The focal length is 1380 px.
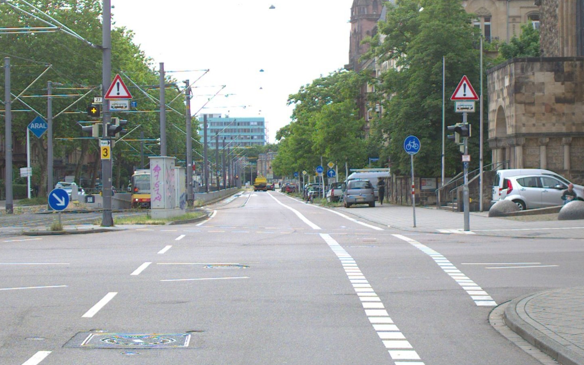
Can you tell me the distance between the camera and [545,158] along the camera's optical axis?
2483 inches

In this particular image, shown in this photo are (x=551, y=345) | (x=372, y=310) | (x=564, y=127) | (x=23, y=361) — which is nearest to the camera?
(x=23, y=361)

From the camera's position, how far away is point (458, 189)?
227ft

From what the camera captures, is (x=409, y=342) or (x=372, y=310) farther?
(x=372, y=310)

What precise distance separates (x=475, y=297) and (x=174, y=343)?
18.9 ft

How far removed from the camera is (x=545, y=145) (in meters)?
63.1

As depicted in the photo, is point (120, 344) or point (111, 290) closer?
point (120, 344)

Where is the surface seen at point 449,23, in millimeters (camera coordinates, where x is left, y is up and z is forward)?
(-8772, 8749, 77027)

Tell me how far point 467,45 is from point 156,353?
6713 centimetres

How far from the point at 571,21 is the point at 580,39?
1.16 m

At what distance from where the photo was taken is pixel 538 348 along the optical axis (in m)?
13.4

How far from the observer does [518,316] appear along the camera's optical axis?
49.7ft

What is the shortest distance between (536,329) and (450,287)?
202 inches

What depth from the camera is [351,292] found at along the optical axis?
18.6 m

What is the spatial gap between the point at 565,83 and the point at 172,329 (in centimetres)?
5049

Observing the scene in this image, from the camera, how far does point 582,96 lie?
62657mm

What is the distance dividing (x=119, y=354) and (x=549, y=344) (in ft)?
13.4

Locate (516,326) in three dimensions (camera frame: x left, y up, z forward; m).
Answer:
(-2.41, -1.53, 14.82)

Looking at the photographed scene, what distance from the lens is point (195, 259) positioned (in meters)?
25.0

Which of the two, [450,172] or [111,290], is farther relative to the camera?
[450,172]

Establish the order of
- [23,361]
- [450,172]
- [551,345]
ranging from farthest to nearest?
[450,172]
[551,345]
[23,361]

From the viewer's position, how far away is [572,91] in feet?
206

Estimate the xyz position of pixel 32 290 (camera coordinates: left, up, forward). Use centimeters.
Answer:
(352, -145, 1860)
